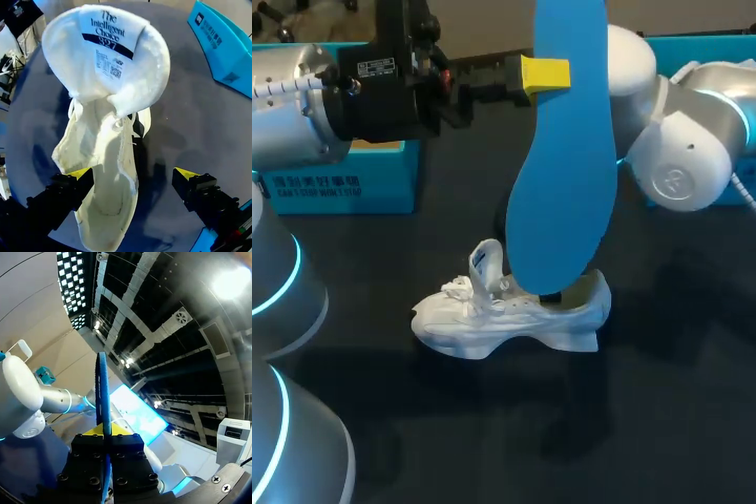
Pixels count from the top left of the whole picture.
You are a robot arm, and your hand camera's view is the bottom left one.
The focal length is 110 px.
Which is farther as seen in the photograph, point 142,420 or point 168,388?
point 168,388

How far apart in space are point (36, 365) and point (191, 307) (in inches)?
192.95

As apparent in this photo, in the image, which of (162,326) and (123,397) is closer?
(123,397)

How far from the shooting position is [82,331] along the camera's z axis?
7840mm

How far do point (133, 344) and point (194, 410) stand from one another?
17.311 ft

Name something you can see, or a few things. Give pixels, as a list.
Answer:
- insole [102, 388]

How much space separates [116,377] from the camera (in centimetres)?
228.0

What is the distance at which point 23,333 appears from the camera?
4.439 feet

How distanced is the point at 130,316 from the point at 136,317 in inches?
12.36

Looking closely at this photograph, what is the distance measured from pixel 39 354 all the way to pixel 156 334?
453.7 cm

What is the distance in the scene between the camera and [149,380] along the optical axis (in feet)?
23.492

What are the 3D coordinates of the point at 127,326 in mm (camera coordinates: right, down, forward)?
(142, -2745, 5547)

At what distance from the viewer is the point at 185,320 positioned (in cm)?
324.8

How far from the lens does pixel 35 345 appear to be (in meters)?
1.809

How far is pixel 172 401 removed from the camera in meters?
6.549

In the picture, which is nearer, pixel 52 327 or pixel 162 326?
pixel 52 327

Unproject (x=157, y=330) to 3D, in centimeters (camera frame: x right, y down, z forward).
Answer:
(142.5, -208.2, 443.1)

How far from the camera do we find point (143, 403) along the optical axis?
166.0 cm
